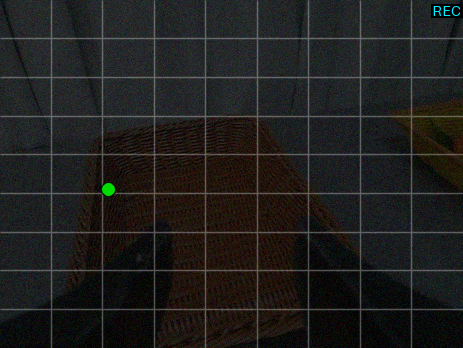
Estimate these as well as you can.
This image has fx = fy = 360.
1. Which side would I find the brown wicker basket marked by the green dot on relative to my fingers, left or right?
left
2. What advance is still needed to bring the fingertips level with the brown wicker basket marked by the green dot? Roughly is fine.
301 millimetres
